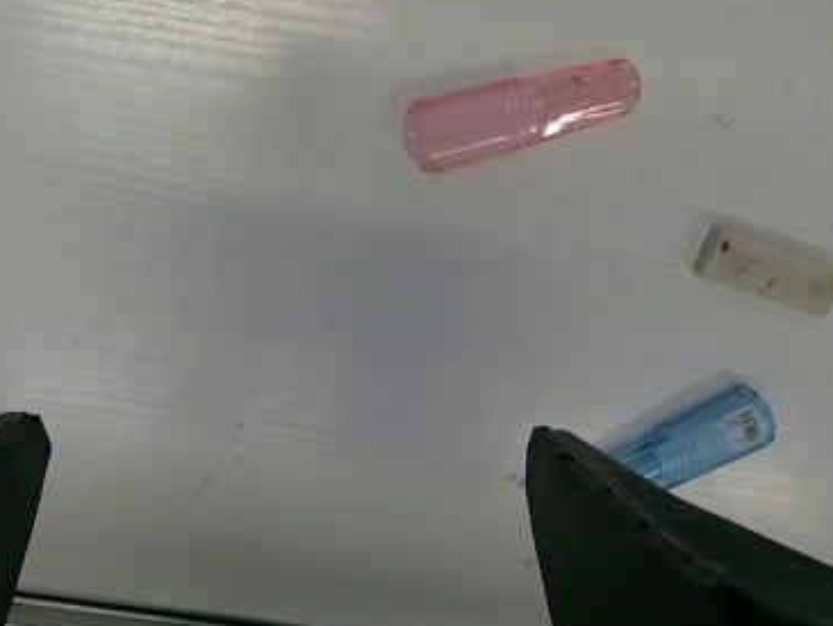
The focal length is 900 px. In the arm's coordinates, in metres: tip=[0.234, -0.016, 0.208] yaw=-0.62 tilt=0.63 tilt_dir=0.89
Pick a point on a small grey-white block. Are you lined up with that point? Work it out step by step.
Small grey-white block: pixel (754, 262)
Where the gripper would land if it went straight down: (278, 254)
Error right in the image ~ 0.180 m
Error up in the image ~ -0.001 m
Image right, in the arm's axes = (cos(yaw), sin(yaw)) = (cos(-0.62), sin(-0.62)) = (0.814, -0.581)
Image up, in the arm's axes = (-sin(yaw), cos(yaw)) = (0.581, 0.814)
Move = error right * image right + error up * image up = 0.180 * (0.814, -0.581) + (-0.001) * (0.581, 0.814) = (0.146, -0.105) m
New position = tip + move = (0.234, -0.016) + (0.146, -0.105) = (0.380, -0.121) m
Distance to move = sqrt(0.146**2 + (-0.105)**2) = 0.180 m
Lined up (within 0.02 m)? 0.180 >= 0.02, so no
